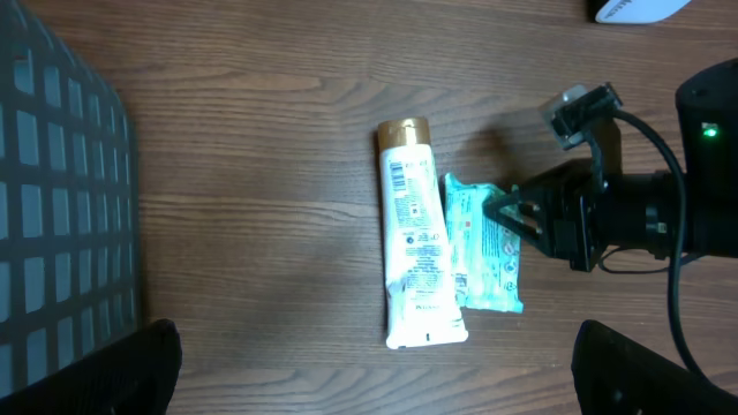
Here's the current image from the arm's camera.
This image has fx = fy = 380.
- What about the white tube at <427, 323>, within 600mm of the jaw tips?
= yes
- What about the gold cap at <406, 131>, within 100mm of the jaw tips?
= no
- What about the barcode label at <396, 166>, within 400mm of the jaw tips?
= yes
